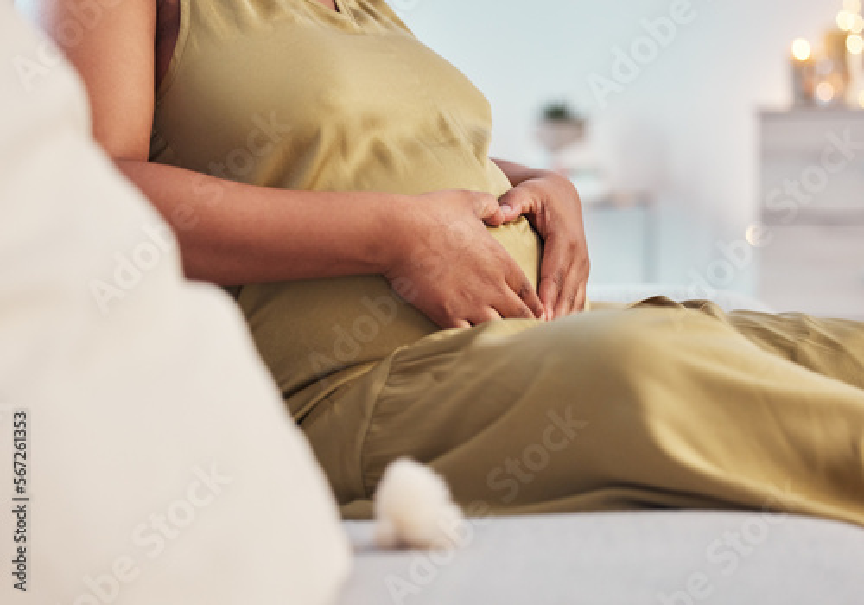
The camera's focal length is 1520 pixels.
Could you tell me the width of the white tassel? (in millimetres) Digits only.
59
